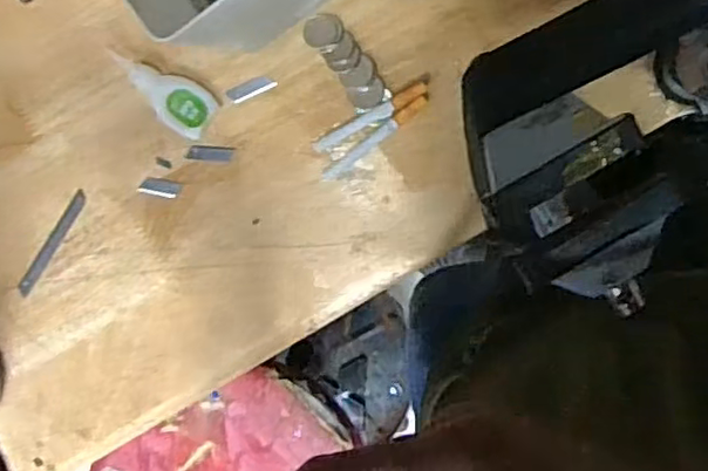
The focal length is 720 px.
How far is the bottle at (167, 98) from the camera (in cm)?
47.5
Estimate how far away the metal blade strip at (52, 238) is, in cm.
49.1
